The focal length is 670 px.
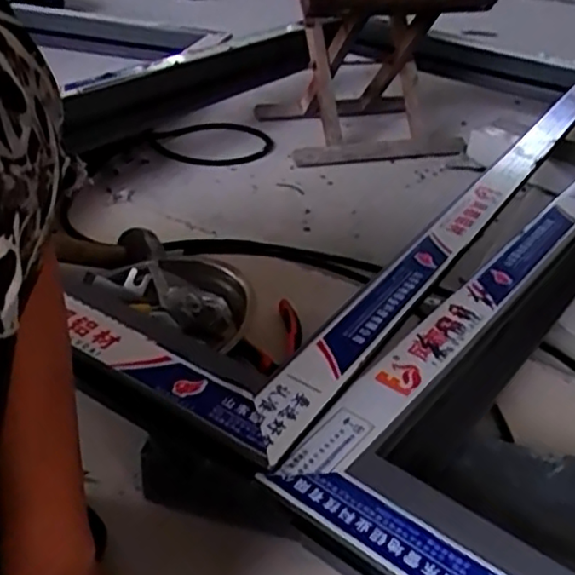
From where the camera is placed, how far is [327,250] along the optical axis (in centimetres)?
87.7

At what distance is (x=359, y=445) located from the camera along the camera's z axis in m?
0.427

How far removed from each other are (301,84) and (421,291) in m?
0.829

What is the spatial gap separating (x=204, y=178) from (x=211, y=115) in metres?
0.246

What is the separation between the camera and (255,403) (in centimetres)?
43.0

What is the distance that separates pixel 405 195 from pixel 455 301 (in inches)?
21.30

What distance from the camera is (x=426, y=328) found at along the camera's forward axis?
1.768 ft

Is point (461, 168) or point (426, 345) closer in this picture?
point (426, 345)

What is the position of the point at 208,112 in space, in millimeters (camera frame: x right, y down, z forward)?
(-147, -325, 1243)

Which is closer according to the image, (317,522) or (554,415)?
(317,522)

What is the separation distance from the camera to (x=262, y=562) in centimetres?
49.5

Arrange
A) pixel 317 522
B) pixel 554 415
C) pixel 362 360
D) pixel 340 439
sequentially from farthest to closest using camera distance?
pixel 554 415
pixel 362 360
pixel 340 439
pixel 317 522

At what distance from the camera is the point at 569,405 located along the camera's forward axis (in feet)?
2.253

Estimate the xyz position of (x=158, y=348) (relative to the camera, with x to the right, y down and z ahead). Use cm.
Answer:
(-8.9, 4.2, 46.2)

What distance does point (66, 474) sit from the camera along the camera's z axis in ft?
1.288

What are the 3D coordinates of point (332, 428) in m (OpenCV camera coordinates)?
(0.029, 0.090, 0.434)

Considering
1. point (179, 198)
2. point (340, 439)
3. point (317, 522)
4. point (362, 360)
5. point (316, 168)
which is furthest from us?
point (316, 168)

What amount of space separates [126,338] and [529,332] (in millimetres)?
414

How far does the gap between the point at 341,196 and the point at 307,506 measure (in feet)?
2.352

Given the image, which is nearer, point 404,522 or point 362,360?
point 404,522

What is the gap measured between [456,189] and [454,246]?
46.5cm

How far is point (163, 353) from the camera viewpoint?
461 mm

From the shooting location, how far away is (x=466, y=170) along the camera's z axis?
110.6cm
